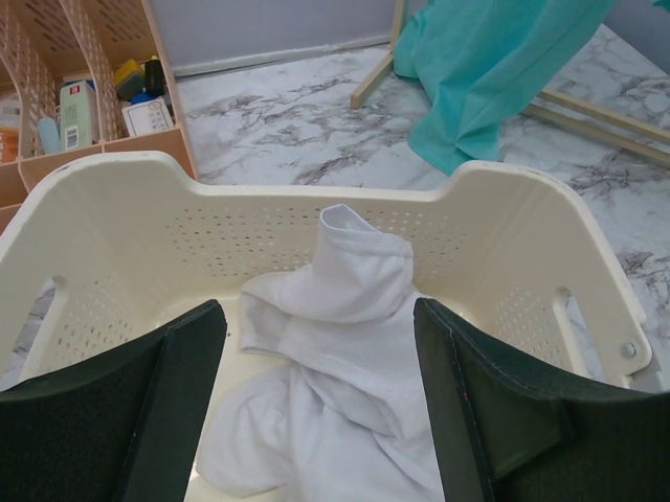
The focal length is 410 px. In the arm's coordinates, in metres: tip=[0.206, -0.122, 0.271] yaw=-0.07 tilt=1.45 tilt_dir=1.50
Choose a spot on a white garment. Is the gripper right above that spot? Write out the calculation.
White garment: pixel (329, 428)
Spot straight below the gripper: (320, 423)
Error right in the image ≈ 0.006 m
Error up in the image ≈ -0.004 m
Image right, in the arm's axes = (cos(yaw), sin(yaw)) = (cos(-0.07), sin(-0.07)) = (0.998, -0.070)
Image up, in the arm's axes = (-sin(yaw), cos(yaw)) = (0.070, 0.998)
Move = error right * image right + error up * image up = 0.006 * (0.998, -0.070) + (-0.004) * (0.070, 0.998) = (0.006, -0.004) m
Target = tip + move = (0.206, -0.122) + (0.006, -0.004) = (0.212, -0.126) m
Length of the move = sqrt(0.006^2 + (-0.004)^2) = 0.007 m
Lined up (within 0.02 m)? 0.007 < 0.02, so yes
